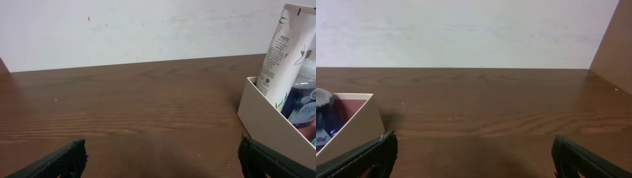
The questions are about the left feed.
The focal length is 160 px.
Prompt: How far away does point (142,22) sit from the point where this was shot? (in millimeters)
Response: Its depth is about 532 mm.

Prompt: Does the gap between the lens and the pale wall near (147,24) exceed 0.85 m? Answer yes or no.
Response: no

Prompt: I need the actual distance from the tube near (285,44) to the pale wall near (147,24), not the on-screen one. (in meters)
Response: Close to 0.412 m.

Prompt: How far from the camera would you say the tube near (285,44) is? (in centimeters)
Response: Around 22.0 cm.

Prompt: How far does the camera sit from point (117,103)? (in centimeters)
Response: About 40.5 cm from the camera.

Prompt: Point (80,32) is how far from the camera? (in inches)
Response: About 21.3 in.

